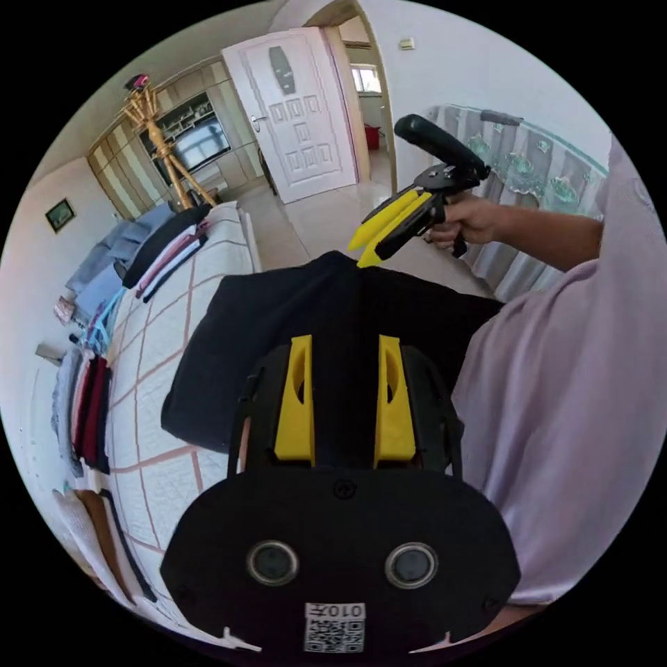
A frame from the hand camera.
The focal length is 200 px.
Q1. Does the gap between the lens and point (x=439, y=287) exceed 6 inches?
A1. yep

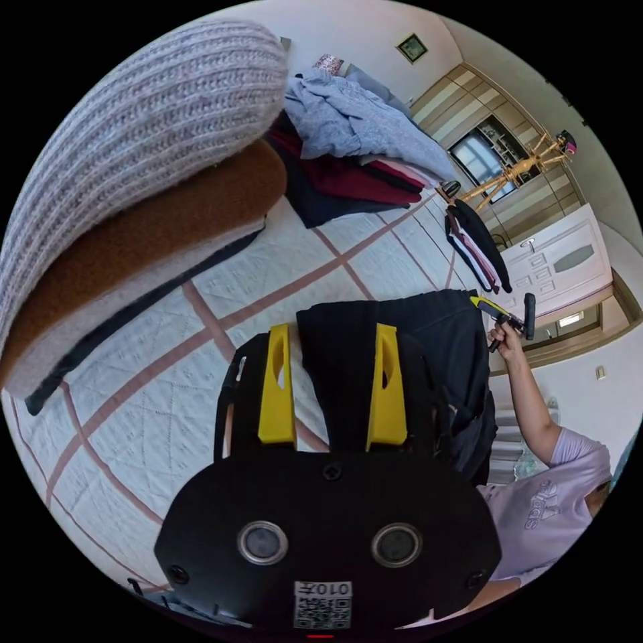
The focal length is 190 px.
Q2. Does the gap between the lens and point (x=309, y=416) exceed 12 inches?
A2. nope

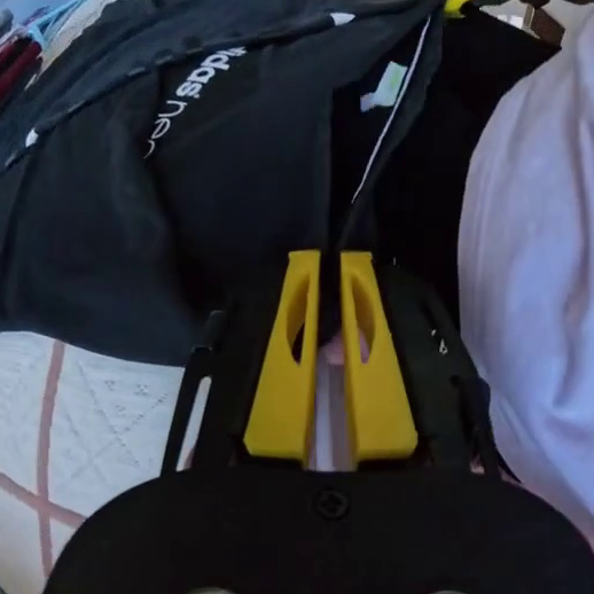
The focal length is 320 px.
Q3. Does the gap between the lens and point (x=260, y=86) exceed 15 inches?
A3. nope

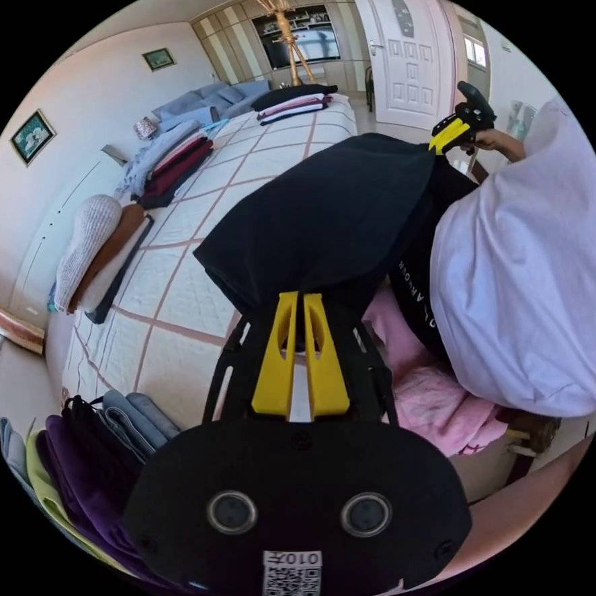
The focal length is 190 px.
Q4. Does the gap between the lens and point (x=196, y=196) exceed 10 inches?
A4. yep

